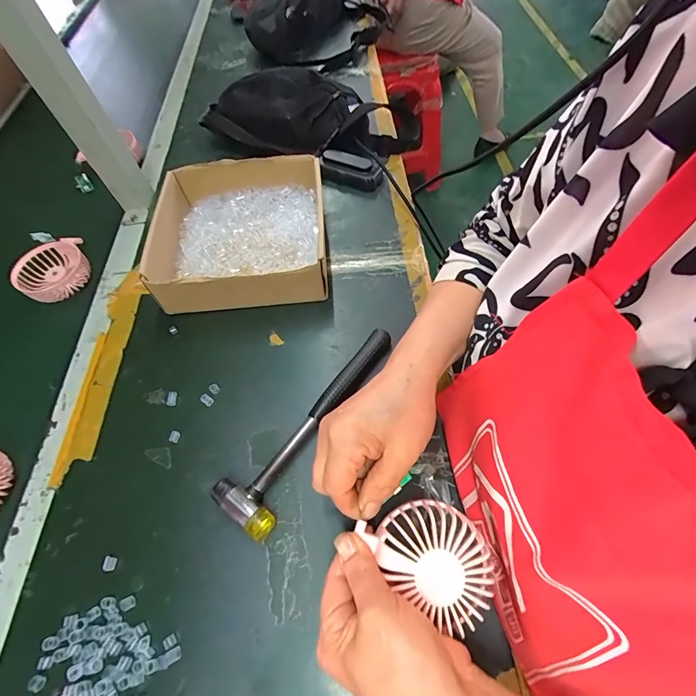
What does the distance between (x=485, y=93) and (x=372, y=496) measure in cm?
163.3

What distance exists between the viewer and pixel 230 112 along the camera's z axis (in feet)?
1.902

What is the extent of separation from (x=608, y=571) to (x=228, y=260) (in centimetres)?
47.1

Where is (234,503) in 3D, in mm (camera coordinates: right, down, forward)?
(-99, 136, 319)

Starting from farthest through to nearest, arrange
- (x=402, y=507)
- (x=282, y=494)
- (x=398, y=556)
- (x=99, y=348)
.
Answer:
(x=99, y=348), (x=282, y=494), (x=402, y=507), (x=398, y=556)

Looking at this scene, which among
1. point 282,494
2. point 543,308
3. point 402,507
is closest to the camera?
point 543,308

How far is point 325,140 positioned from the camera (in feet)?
1.860

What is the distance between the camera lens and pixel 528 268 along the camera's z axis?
25.8cm

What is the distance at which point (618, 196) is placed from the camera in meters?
0.203

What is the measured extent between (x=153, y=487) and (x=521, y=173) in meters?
0.438

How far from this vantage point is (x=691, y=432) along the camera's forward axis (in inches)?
6.27

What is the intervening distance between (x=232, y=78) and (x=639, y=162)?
83.9 centimetres

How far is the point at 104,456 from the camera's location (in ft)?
1.192

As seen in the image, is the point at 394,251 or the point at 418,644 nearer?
the point at 418,644

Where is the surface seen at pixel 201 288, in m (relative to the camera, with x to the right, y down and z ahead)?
(-0.164, -0.067, 0.408)

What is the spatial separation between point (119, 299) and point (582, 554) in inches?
20.44

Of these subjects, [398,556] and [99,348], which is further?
[99,348]

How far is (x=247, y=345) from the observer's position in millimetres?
427

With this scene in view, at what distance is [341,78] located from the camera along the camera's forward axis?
2.381 feet

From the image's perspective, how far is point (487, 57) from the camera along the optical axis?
1.290 metres

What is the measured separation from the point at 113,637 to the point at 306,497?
0.585 ft

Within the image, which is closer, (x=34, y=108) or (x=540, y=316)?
(x=540, y=316)

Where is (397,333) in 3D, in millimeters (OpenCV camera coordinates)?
(59, -18, 435)
